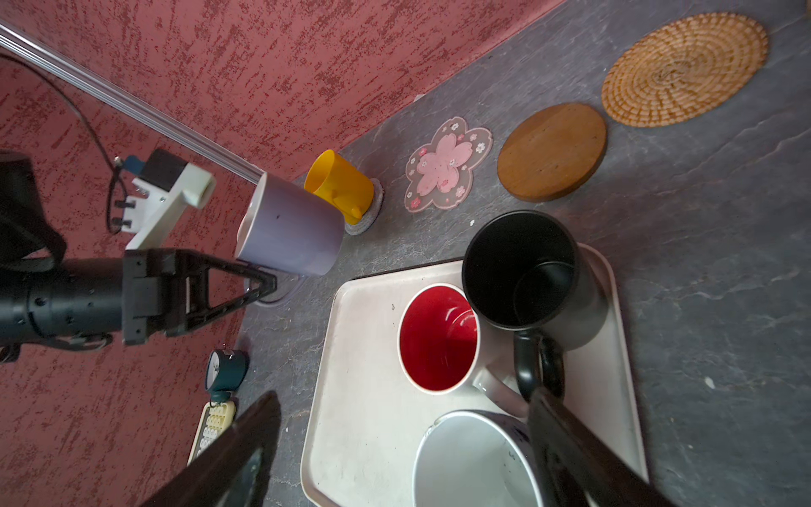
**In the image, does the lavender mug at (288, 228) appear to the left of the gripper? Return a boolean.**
true

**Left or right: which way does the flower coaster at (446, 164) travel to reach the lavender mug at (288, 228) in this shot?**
left

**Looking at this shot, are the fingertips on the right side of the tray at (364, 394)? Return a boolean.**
true

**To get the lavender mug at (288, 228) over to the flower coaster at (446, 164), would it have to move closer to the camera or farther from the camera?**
farther

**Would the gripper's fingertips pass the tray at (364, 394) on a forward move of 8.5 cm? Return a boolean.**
false

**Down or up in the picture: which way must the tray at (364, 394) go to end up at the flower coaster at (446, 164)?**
up

